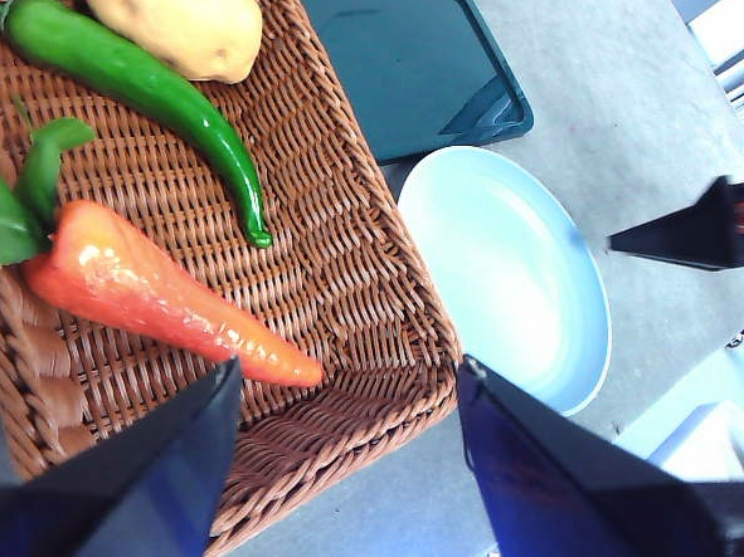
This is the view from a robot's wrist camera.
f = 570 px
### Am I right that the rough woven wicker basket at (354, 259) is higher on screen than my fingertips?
Yes.

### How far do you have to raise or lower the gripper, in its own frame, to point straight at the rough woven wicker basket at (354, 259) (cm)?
It's 4 cm down.

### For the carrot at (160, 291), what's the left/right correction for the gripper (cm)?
Probably 7 cm left.

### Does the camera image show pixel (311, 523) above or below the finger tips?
In the camera image, pixel (311, 523) is below the finger tips.

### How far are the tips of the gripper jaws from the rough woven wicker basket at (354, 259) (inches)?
Distance is 7 in.

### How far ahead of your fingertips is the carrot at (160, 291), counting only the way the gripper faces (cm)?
Around 9 cm forward.

